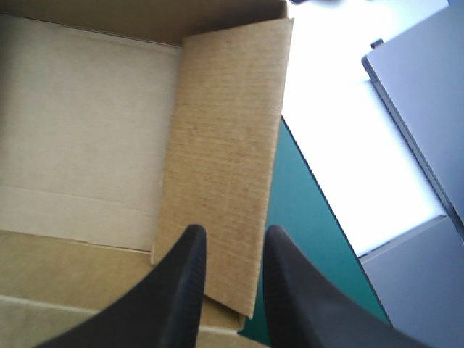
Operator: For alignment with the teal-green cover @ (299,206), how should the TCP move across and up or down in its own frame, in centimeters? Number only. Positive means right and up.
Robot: [6, -8]
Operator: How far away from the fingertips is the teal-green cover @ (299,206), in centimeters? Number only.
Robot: 21
